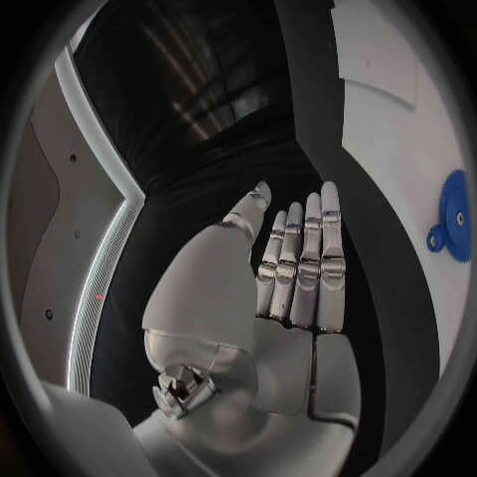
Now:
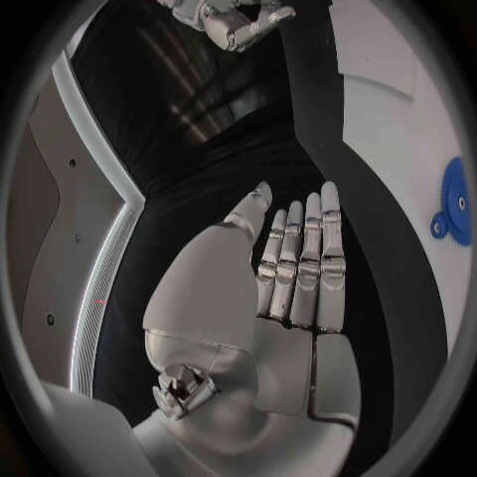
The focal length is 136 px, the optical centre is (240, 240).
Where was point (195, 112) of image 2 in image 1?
[197, 110]
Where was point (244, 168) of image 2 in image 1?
[245, 168]
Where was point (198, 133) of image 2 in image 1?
[199, 131]
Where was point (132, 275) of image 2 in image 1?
[131, 272]
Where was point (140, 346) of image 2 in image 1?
[139, 344]
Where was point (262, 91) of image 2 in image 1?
[264, 92]
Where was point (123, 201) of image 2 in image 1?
[123, 197]
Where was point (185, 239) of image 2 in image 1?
[184, 238]
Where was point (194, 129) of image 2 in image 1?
[195, 127]
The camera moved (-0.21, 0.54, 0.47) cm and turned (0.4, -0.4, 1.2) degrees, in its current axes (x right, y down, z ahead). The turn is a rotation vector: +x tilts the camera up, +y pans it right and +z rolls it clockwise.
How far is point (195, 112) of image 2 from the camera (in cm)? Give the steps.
In image 1: (197, 110)
Lens distortion: too large to triangulate
Depth: about 91.0 cm
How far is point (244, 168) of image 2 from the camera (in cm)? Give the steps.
In image 1: (245, 168)
Lens distortion: too large to triangulate
Depth: about 93.8 cm
